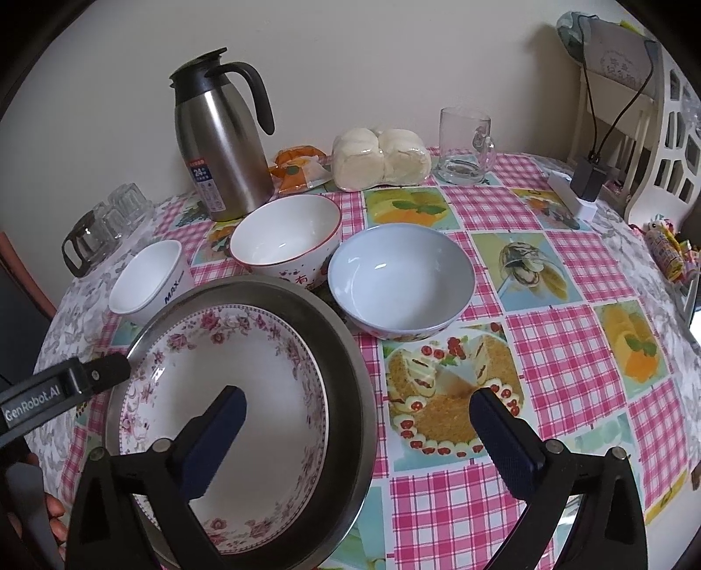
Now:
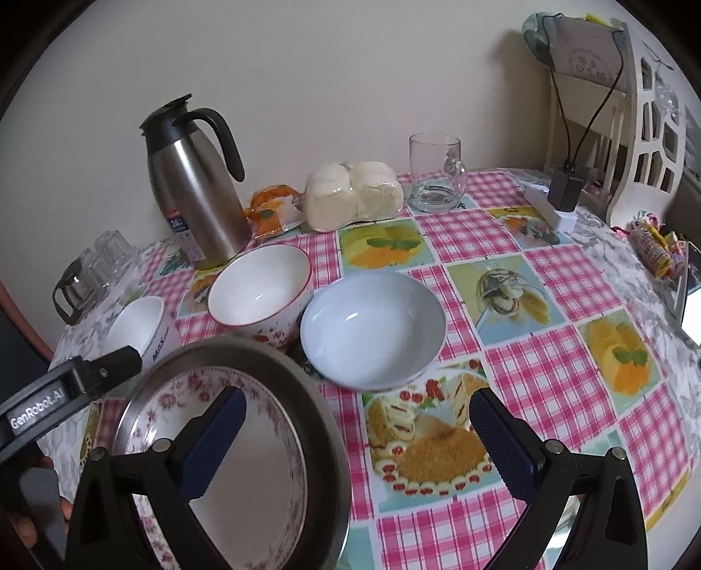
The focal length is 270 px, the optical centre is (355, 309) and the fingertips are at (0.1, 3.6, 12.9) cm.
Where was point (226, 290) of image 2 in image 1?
[249, 234]
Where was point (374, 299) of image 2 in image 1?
[402, 251]
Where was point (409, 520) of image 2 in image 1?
[424, 481]
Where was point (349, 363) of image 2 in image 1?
[373, 311]
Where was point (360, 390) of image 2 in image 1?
[384, 335]
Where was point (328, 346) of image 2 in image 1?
[354, 291]
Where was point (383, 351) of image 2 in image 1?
[409, 301]
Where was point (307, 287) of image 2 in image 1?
[335, 234]
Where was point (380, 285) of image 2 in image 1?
[409, 239]
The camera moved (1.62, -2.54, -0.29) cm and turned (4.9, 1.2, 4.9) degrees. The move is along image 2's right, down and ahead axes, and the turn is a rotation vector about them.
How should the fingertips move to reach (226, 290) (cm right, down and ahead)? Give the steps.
In image 1: (249, 234)
Lens distortion: too large to triangulate
Depth ≈ 26.8 cm
Right of the camera ≈ -13.9 cm
Down from the camera ≈ -2.1 cm
Offset = (right, down, depth) − fingertips = (-13.9, -2.1, 26.8) − (0.1, 3.6, 12.9) = (-14.0, -5.7, 13.9) cm
Would closing now pinch that exact spot? no
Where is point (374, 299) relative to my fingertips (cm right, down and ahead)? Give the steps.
In image 1: (402, 251)
Lens distortion: small
Corrected for the turn = (402, 251) rotated by (-4.9, -1.2, -4.9) degrees = (391, 271)
Shift in y = 271 − 299 = -28 px
Pixels from centre = 271 − 309 = -38 px
Depth = (focal length × move down − pixels from centre × move ahead) / shift = (270 × (-2.54) − (-38) × (-0.29)) / (-28) = (-685.8 − 11.02) / (-28) = -696.82 / (-28) = 24.9 cm
Right of the camera = (x − centre x) × depth / focal length = (374 − 355) × 24.9 / 270 = 1.8 cm
Down from the camera = (y − centre y) × depth / focal length = (299 − 309) × 24.9 / 270 = -0.9 cm
Offset = (right, down, depth) − fingertips = (1.8, -0.9, 24.9) − (0.1, 3.6, 12.9) = (1.7, -4.5, 12.0) cm
Would closing now pinch that exact spot? no
